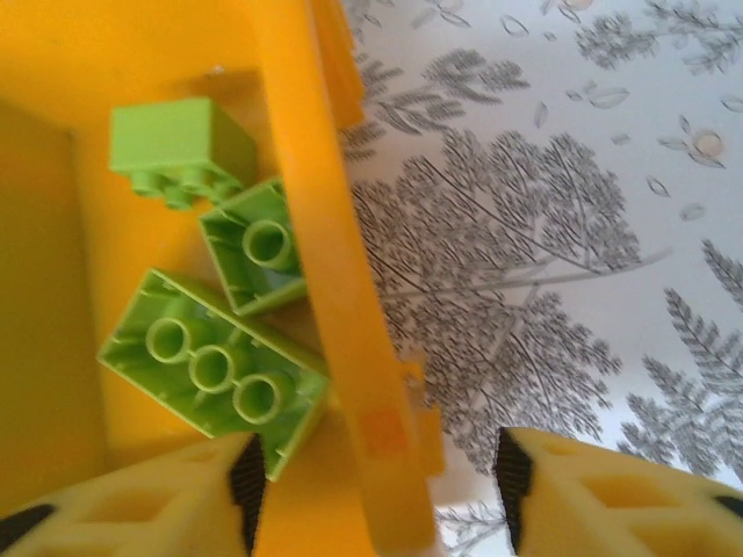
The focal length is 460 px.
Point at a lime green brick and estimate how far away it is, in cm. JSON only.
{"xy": [181, 151], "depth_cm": 12.7}
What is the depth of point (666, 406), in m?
0.131
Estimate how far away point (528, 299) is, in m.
0.140
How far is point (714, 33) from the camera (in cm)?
13.8
